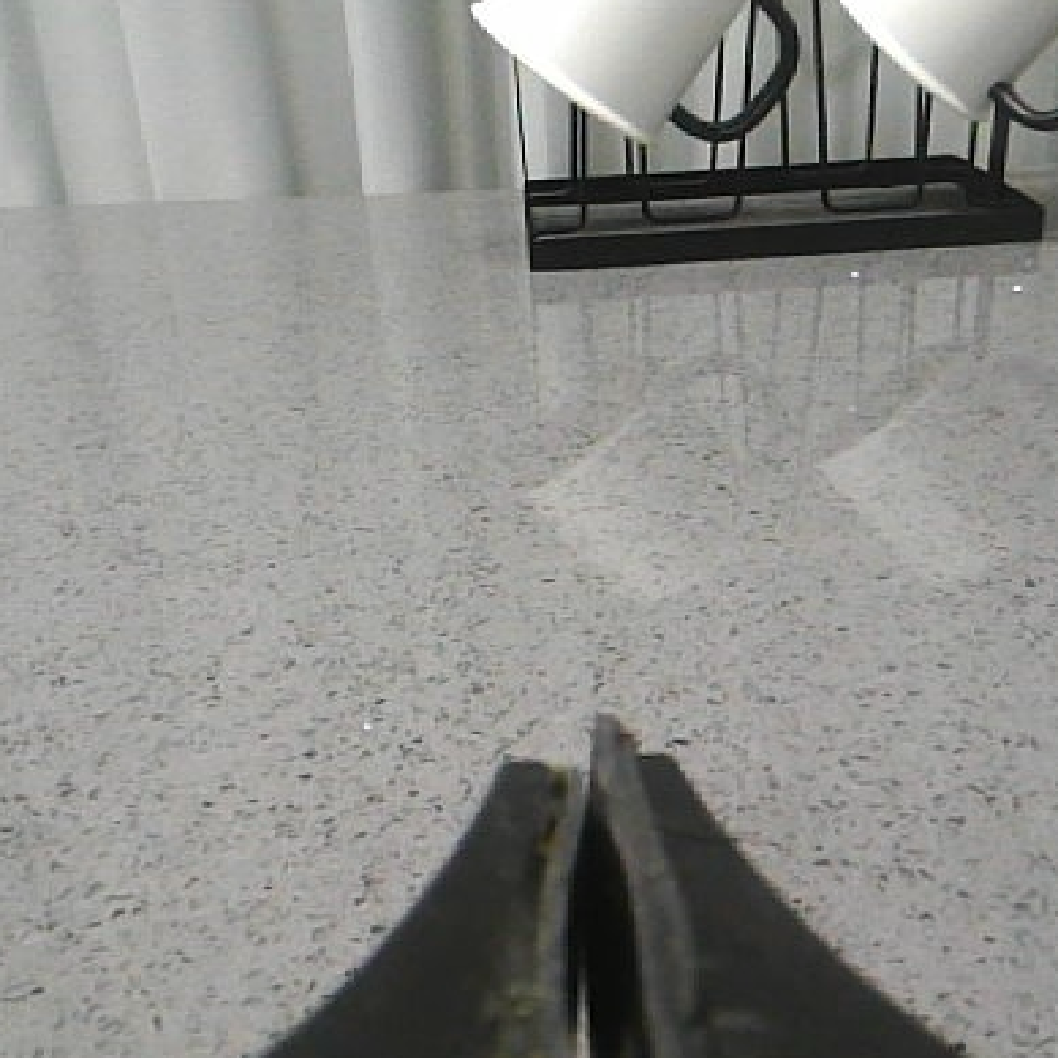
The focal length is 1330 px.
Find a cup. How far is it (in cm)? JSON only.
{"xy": [616, 25], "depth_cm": 50.7}
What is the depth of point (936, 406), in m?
0.418
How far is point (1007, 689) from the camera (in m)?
0.272
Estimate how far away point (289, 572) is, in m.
0.333
